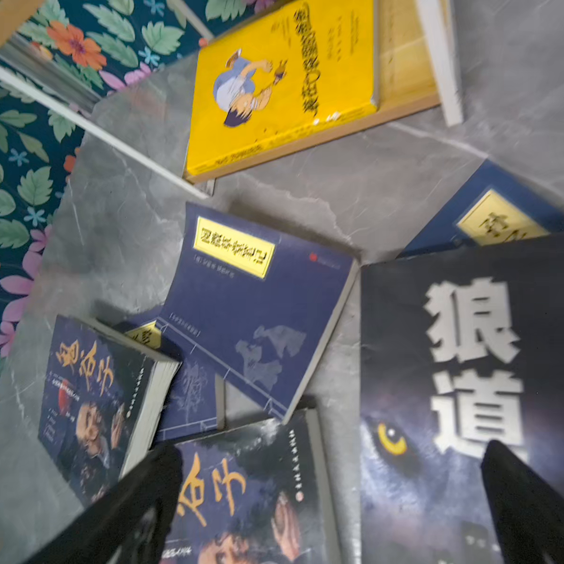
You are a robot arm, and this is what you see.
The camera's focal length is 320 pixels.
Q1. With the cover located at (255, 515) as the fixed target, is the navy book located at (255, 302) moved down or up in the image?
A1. down

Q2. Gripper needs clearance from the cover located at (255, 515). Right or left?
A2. right

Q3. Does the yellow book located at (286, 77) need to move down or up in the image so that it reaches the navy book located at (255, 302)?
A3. down

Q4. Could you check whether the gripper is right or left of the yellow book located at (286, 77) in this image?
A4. right

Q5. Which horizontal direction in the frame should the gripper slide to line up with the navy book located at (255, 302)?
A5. left

